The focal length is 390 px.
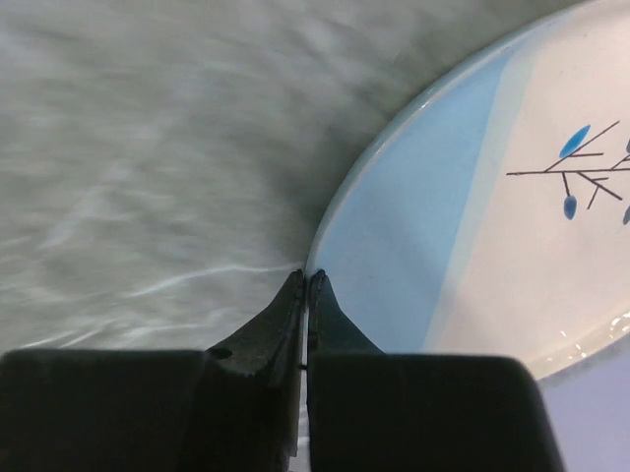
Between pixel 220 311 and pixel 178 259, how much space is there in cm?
3.4

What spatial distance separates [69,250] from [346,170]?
100 mm

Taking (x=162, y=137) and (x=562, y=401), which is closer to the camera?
(x=162, y=137)

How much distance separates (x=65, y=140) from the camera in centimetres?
11.1

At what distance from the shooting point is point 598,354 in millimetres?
247

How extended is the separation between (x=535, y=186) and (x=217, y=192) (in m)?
0.122

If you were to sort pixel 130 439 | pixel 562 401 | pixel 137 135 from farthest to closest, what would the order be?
1. pixel 562 401
2. pixel 137 135
3. pixel 130 439

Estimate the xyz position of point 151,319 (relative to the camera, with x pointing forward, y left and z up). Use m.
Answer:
(0.162, 0.072, -0.036)

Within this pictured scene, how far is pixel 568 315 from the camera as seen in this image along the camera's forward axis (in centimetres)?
20.9

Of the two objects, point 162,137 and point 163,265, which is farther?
point 163,265

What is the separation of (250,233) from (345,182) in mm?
40

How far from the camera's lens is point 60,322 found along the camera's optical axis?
6.04 inches

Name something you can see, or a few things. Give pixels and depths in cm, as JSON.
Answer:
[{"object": "cream-and-blue plate", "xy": [472, 196], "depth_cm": 15.0}, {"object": "grey tabletop", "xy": [147, 147], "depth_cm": 11.7}]

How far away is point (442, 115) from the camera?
128mm

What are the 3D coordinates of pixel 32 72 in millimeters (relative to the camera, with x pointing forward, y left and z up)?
(99, 75, 42)

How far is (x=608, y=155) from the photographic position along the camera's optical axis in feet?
0.492

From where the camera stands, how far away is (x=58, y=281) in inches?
5.55

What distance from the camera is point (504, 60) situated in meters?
0.120
